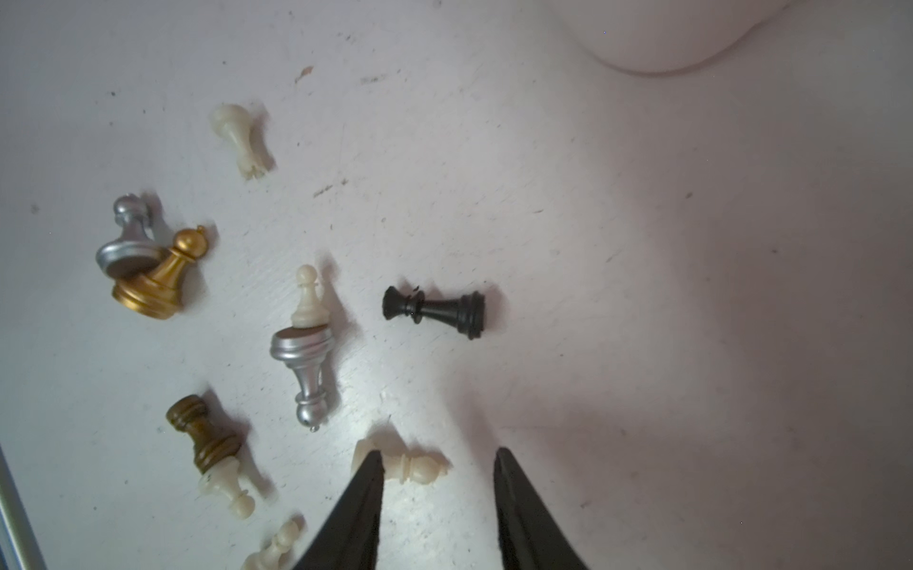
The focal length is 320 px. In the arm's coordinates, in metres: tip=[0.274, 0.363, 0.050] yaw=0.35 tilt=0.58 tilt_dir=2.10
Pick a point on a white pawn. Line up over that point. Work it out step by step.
White pawn: pixel (312, 315)
Going straight down, the gripper lands at: (454, 421)
Error right in the picture ≈ -0.059 m
Error up in the picture ≈ 0.042 m
Picture right, in the arm's axes = (cos(yaw), sin(yaw)) = (cos(0.35), sin(0.35)) = (0.939, 0.343)
Picture up, in the arm's axes = (-sin(yaw), cos(yaw)) = (-0.343, 0.939)
Move = error right × picture right + error up × picture up = -0.059 × (0.939, 0.343) + 0.042 × (-0.343, 0.939) = (-0.070, 0.019) m
Goal = tip + move = (0.274, 0.363) + (-0.070, 0.019) = (0.204, 0.382) m
Distance to move = √((-0.070)² + 0.019²) = 0.073 m
Lined up already (within 0.02 m)? 0.073 ≥ 0.02, so no
